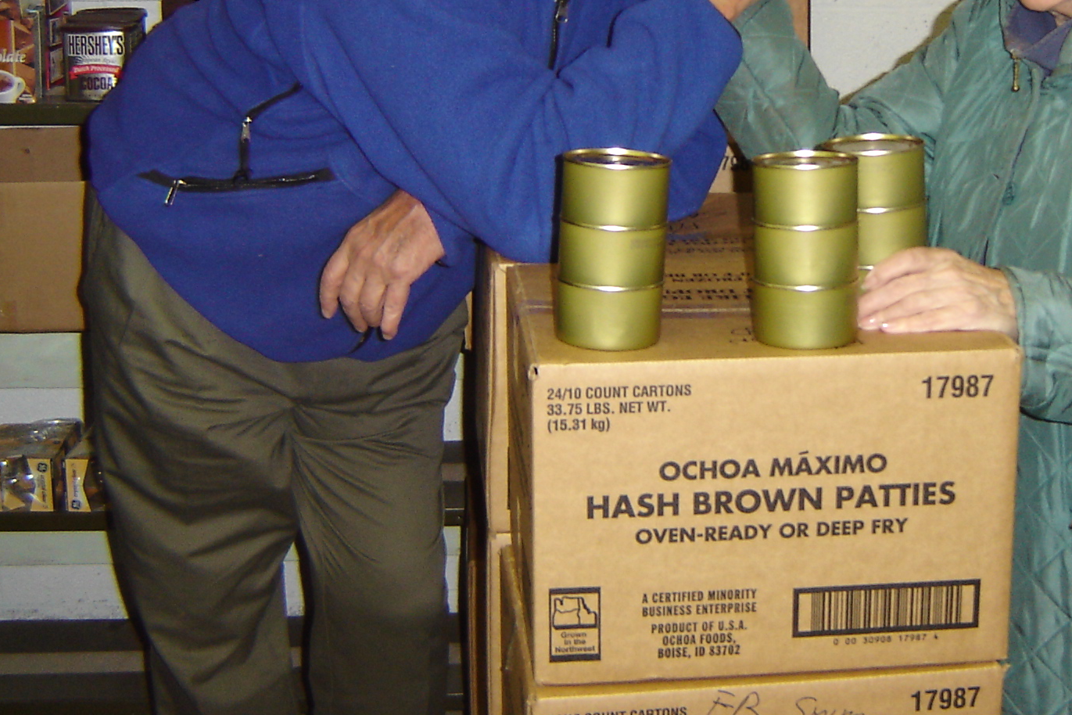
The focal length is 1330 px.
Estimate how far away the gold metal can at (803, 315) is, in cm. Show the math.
Edge pixels: (751, 315), (856, 316)
Real span ≈ 7.9 cm
Apparent span = √((856 - 751)² + (316 - 315)²) = 105 px
Depth = focal length · real span / apparent span = 1330 · 7.9 / 105 = 100.1 cm
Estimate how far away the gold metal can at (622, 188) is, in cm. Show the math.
Edge pixels: (560, 190), (668, 190)
Real span ≈ 8.0 cm
Apparent span = 668 - 560 = 108 px
Depth = focal length · real span / apparent span = 1330 · 8.0 / 108 = 98.5 cm
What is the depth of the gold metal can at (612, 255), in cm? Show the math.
Edge pixels: (558, 252), (664, 259)
Real span ≈ 7.8 cm
Apparent span = √((664 - 558)² + (259 - 252)²) = 106 px
Depth = focal length · real span / apparent span = 1330 · 7.8 / 106 = 97.9 cm
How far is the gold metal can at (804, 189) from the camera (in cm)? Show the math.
Edge pixels: (753, 189), (857, 189)
Real span ≈ 7.6 cm
Apparent span = 857 - 753 = 104 px
Depth = focal length · real span / apparent span = 1330 · 7.6 / 104 = 97.2 cm
